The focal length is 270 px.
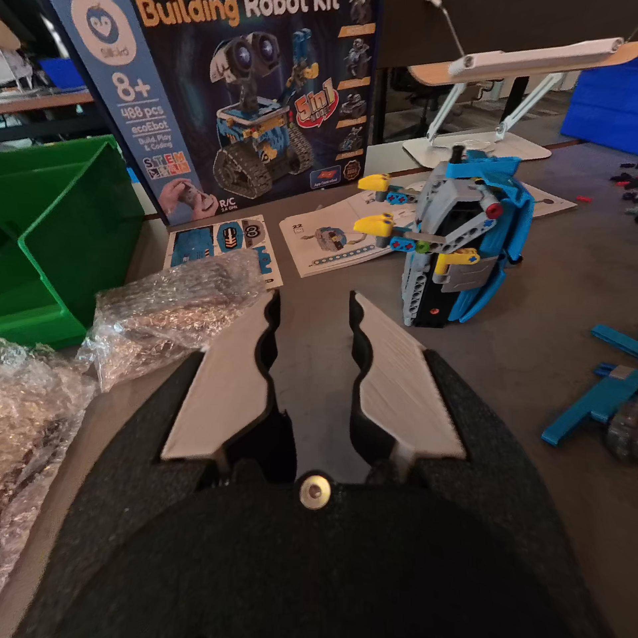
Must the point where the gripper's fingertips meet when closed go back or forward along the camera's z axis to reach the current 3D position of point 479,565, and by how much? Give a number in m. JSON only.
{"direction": "back", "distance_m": 0.110}

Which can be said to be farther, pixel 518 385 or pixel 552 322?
pixel 552 322

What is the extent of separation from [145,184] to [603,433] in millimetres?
492

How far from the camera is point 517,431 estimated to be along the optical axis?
0.556 ft

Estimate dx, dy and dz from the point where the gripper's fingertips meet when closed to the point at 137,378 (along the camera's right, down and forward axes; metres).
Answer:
(-0.146, 0.063, 0.063)

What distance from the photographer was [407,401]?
7.5cm

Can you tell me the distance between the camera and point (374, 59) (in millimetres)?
337

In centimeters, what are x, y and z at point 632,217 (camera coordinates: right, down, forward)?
(37.4, -12.1, 31.9)

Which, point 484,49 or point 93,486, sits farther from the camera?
point 484,49

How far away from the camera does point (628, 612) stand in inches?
4.59

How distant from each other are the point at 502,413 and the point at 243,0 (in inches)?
16.81

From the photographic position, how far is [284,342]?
231 mm

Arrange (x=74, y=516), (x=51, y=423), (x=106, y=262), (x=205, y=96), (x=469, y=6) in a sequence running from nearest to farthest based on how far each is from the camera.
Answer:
(x=74, y=516) < (x=51, y=423) < (x=106, y=262) < (x=205, y=96) < (x=469, y=6)

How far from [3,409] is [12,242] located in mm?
366

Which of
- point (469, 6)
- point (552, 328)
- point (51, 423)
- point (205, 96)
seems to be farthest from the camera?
point (469, 6)

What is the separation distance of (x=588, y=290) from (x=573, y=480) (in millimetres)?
185

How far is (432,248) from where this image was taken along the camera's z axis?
0.17 m

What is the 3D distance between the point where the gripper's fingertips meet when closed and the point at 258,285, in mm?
103

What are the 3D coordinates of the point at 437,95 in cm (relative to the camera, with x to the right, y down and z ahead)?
(93.5, -177.2, 211.9)

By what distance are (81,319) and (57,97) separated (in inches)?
64.88

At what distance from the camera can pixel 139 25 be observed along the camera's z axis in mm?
245

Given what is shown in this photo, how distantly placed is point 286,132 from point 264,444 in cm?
40.2

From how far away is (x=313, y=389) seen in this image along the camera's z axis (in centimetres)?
20.0

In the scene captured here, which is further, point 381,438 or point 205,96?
point 205,96

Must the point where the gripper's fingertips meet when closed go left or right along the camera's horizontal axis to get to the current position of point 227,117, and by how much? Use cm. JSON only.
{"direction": "left", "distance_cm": 10.9}

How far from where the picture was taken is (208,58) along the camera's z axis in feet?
0.91

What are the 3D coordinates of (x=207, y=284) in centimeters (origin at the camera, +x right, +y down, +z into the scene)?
(-9.1, -2.8, 21.9)
